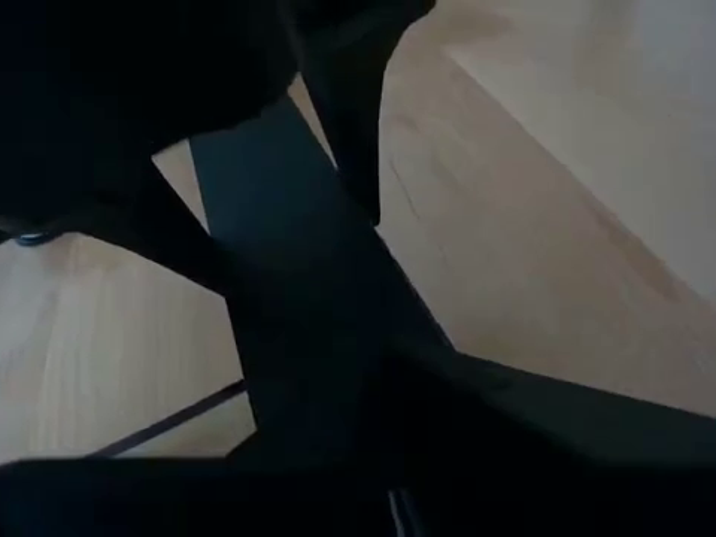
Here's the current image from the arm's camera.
Kindly provide the distance between pixel (215, 388) and the thin black ziptie @ (169, 425).
2.2 cm
Which of these two is further from the camera: pixel (688, 55), pixel (215, 388)?
Pixel (688, 55)
For this image, determine the depth of the thin black ziptie @ (169, 425).
18.2 cm
